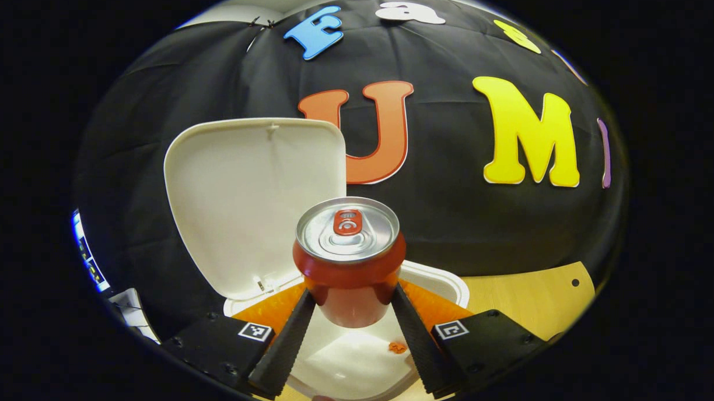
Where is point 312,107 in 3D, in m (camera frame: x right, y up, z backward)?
(-0.121, 0.291, -0.445)

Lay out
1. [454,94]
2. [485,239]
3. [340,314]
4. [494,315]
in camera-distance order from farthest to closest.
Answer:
[485,239]
[454,94]
[340,314]
[494,315]

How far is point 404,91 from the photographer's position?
361 mm

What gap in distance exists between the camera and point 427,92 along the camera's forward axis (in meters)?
0.342

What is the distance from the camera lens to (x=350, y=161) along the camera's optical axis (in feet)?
1.452

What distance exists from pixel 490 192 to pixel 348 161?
34.7cm

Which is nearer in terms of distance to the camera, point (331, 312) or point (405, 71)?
point (331, 312)

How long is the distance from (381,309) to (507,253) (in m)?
0.465

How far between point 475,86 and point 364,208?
44.5 centimetres

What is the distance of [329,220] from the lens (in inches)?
3.92

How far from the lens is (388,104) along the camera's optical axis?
0.383 m

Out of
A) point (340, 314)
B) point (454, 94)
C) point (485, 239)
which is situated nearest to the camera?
point (340, 314)

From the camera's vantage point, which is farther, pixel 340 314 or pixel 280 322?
pixel 340 314

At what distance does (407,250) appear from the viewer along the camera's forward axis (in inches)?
18.15

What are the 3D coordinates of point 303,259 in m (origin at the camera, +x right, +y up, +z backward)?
(-0.027, -0.033, -0.086)

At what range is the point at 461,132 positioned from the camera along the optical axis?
33.8 centimetres

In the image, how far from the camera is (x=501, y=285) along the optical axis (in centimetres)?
37.5

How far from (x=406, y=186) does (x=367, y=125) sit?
189mm

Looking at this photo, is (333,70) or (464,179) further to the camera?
(333,70)

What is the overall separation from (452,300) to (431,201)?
295mm

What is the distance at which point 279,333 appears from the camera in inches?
2.61

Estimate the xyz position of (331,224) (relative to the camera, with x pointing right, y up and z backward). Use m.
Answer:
(-0.013, -0.014, -0.097)

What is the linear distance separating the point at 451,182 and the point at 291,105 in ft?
1.610
